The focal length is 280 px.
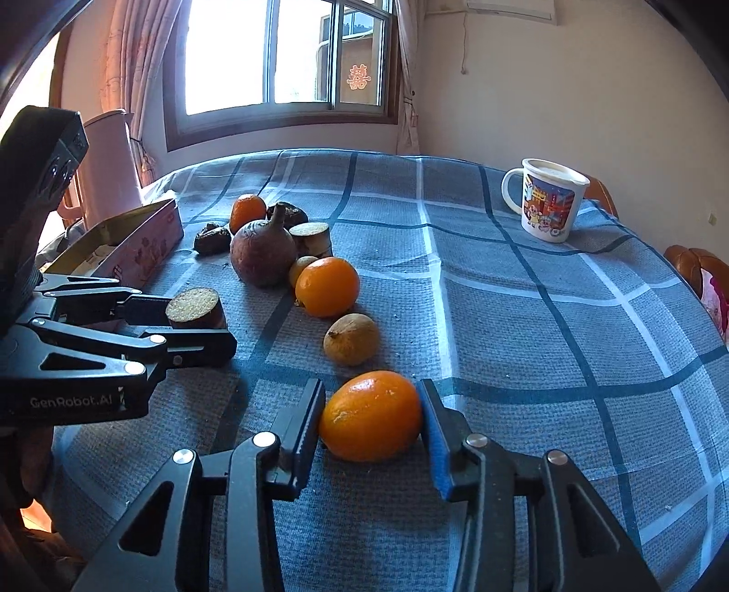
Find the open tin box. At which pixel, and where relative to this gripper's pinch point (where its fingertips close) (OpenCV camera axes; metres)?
(132, 242), offset (-0.213, -0.101, 0.051)

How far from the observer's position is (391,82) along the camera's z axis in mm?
1686

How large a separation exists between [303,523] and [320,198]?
365 mm

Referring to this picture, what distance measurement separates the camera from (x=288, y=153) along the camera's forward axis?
407 millimetres

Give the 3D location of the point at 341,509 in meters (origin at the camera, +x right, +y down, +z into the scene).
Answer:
(-0.010, 0.075, 0.088)

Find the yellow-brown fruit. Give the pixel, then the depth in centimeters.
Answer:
(351, 339), 13.4 centimeters

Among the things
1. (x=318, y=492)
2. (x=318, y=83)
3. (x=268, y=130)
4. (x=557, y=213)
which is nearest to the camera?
(x=318, y=492)

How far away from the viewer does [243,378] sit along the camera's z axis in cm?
13.4

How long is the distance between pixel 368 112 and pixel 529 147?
1314mm

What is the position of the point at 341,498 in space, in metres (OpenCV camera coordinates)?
(-0.010, 0.072, 0.092)

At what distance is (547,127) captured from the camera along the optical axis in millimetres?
1483

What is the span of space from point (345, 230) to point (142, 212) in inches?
10.73

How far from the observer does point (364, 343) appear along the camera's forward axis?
0.444 feet

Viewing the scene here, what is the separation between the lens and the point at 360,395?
0.10 meters

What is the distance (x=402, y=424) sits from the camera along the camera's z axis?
95 millimetres

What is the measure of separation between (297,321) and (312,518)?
0.12 metres

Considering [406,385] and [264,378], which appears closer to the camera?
[406,385]

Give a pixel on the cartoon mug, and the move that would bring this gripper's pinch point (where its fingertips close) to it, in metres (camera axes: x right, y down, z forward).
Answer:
(549, 201), offset (0.225, -0.176, 0.143)

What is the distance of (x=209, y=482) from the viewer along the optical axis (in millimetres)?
60

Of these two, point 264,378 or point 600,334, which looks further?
point 600,334
